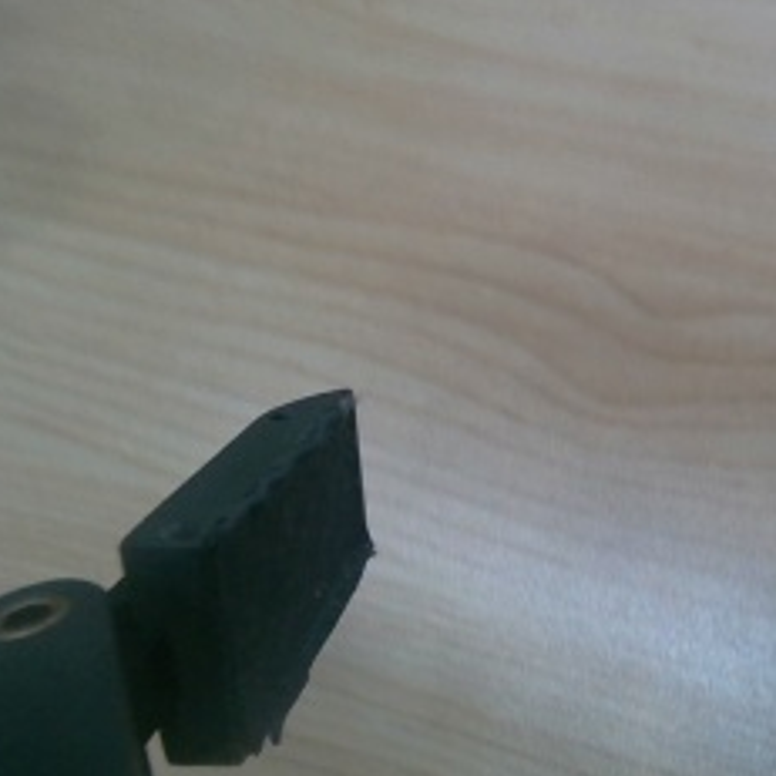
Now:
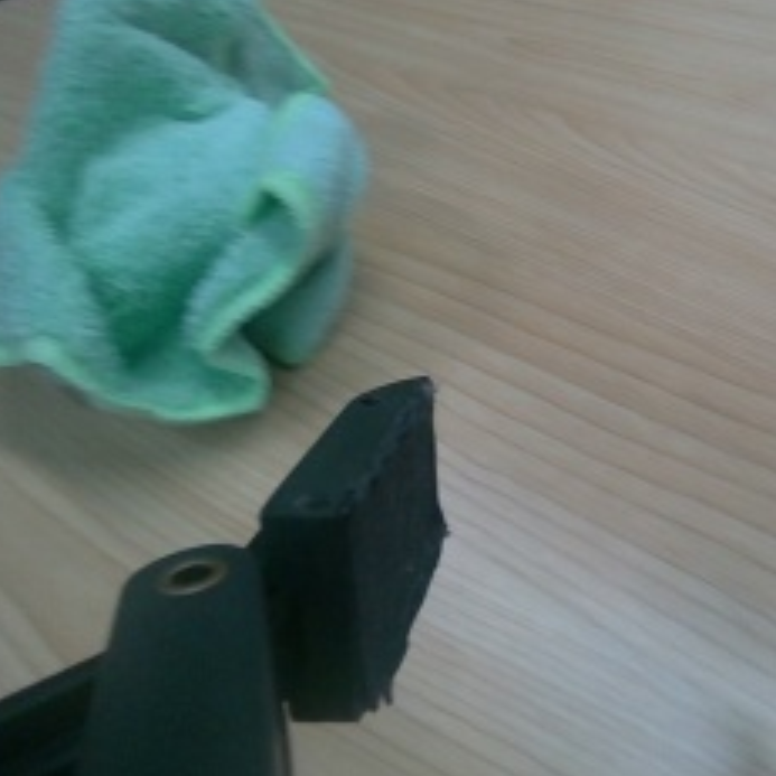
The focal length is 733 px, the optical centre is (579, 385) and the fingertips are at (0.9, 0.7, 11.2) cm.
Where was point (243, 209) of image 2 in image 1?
out of view
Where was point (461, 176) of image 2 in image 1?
[57, 59]
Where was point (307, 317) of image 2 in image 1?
out of view
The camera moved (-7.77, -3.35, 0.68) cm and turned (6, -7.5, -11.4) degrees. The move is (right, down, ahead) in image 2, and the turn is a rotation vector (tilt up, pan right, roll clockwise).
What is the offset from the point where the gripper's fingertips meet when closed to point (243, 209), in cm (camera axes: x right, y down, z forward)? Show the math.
In image 1: out of view, so can't triangulate
Depth by eye ≈ 17.9 cm
Right of the camera = (x − centre x) × depth ÷ focal length = (243 − 579) × 17.9 ÷ 733 = -8.2 cm
Down from the camera = (y − centre y) × depth ÷ focal length = (209 − 385) × 17.9 ÷ 733 = -4.3 cm
Offset = (right, down, depth) − fingertips = (-8.2, -4.3, 17.9) − (0.9, 0.7, 11.2) = (-9.1, -5.0, 6.7) cm
Would the fingertips close on that exact spot? no
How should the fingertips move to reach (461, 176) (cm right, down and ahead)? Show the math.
In image 1: (57, 59)
Lens distortion: small
Without the rotation = (57, 59) rotated by (-6, 7.5, 11.4) degrees = (265, 91)
Disparity in x = 265 − 461 = -196 px
Pixels from centre = 265 − 579 = -314 px
Depth = (focal length × move right − pixels from centre × move ahead) ÷ disparity = (733 × (-7.77) − (-314) × 0.68) ÷ (-196) = (-5695.41 − (-213.52)) ÷ (-196) = -5481.89 ÷ (-196) = 28.0 cm
Right of the camera = (x − centre x) × depth ÷ focal length = (461 − 579) × 28.0 ÷ 733 = -4.5 cm
Down from the camera = (y − centre y) × depth ÷ focal length = (176 − 385) × 28.0 ÷ 733 = -8.0 cm
Offset = (right, down, depth) − fingertips = (-4.5, -8.0, 28.0) − (0.9, 0.7, 11.2) = (-5.4, -8.7, 16.8) cm
Would the fingertips close on that exact spot? no
